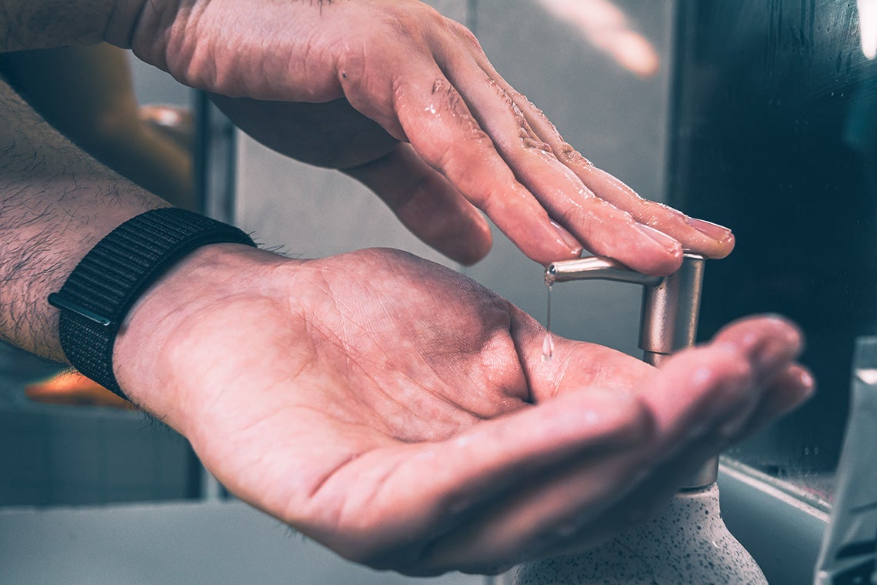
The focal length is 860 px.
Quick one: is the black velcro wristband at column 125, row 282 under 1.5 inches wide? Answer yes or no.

yes

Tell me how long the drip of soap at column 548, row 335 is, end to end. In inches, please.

0.9

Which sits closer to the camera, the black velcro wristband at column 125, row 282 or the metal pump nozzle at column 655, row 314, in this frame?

metal pump nozzle

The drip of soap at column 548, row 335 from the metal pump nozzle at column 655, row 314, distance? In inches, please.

1.4

